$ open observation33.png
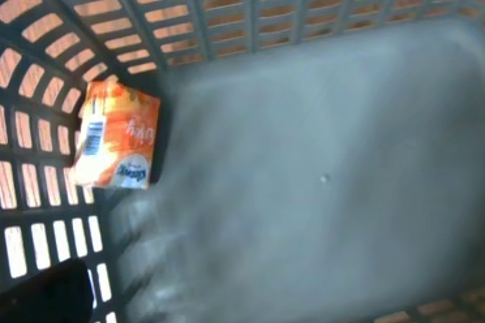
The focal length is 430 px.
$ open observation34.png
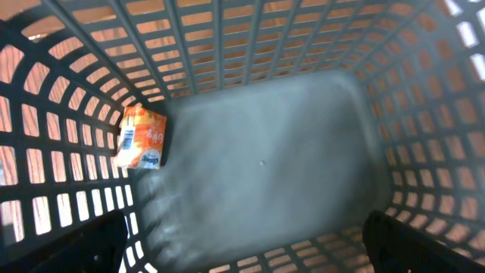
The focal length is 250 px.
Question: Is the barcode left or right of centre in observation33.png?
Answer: left

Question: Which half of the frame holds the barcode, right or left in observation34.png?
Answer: left

